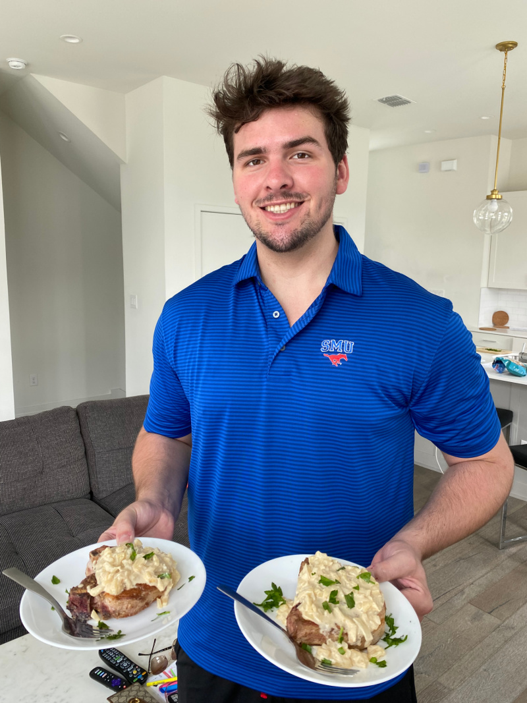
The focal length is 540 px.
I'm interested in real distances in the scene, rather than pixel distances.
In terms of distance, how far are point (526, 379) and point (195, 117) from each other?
3.23 meters

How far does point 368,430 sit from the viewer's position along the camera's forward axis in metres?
1.04

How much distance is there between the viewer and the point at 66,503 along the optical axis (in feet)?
9.47

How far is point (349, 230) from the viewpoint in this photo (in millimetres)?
5703

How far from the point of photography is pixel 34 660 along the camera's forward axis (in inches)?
61.4

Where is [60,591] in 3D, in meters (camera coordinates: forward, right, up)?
(0.95, -0.36, -0.42)

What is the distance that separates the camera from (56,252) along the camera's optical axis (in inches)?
240

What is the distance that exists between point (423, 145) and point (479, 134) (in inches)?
27.3

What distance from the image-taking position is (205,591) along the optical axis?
3.78 feet

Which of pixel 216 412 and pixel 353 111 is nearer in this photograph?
pixel 216 412

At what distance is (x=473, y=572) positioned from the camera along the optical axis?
9.95ft

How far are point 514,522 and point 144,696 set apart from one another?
2949 mm

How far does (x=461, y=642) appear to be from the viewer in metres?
2.49

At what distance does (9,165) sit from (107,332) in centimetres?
209

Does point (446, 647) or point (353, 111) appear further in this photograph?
point (353, 111)

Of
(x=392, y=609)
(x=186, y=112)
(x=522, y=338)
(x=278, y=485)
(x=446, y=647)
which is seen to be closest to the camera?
(x=392, y=609)

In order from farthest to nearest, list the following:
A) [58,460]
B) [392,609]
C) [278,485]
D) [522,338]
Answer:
1. [522,338]
2. [58,460]
3. [278,485]
4. [392,609]

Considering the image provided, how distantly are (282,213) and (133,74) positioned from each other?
3729 mm

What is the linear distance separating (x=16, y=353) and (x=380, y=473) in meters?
5.68

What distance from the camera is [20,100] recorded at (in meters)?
4.87

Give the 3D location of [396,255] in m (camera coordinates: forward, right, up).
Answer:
(6.95, 1.71, 1.23)

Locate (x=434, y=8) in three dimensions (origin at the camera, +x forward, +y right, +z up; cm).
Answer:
(306, 97, 194)

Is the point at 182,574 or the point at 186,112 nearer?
the point at 182,574
